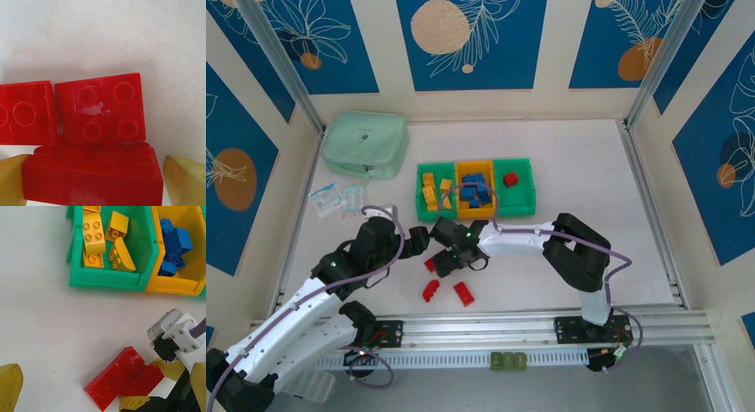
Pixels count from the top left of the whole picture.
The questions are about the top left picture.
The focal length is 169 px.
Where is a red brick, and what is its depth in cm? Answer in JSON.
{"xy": [89, 169], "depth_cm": 7.3}
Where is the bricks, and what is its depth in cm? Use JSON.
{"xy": [98, 113], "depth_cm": 7.8}
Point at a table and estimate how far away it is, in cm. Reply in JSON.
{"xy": [89, 34], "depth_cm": 9.2}
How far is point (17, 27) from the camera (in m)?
0.10
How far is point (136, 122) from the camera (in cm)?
7.4
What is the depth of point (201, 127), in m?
0.09
